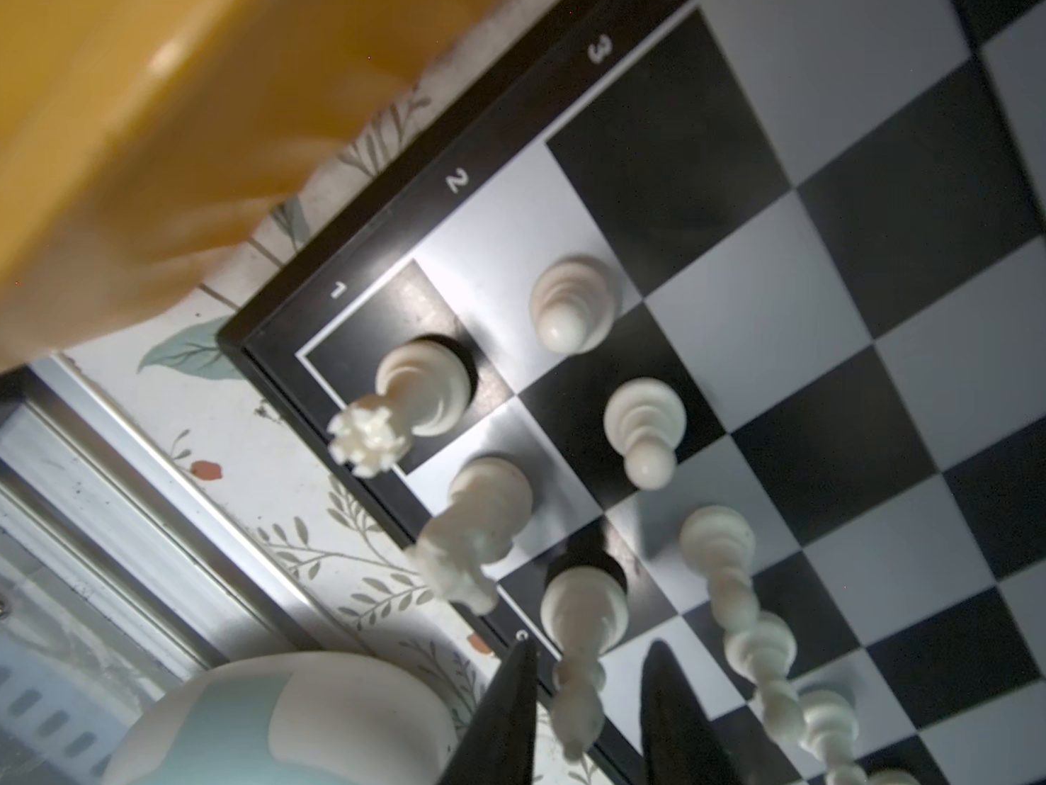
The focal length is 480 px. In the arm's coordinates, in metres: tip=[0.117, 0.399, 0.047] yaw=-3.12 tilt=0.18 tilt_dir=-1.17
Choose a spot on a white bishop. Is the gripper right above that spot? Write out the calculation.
White bishop: pixel (582, 615)
Spot straight below the gripper: (586, 669)
Gap right in the image ~ -0.002 m
Gap up in the image ~ 0.005 m
Image right, in the arm's axes = (cos(yaw), sin(yaw)) = (cos(-3.12), sin(-3.12)) = (-1.000, -0.022)
Image up, in the arm's axes = (-sin(yaw), cos(yaw)) = (0.022, -1.000)
Move = gap right * image right + gap up * image up = -0.002 * (-1.000, -0.022) + 0.005 * (0.022, -1.000) = (0.002, -0.005) m
Goal = tip + move = (0.117, 0.399) + (0.002, -0.005) = (0.119, 0.394) m
Length of the move = sqrt(0.002**2 + (-0.005)**2) = 0.005 m
Lined up (within 0.02 m)? 0.005 < 0.02, so yes
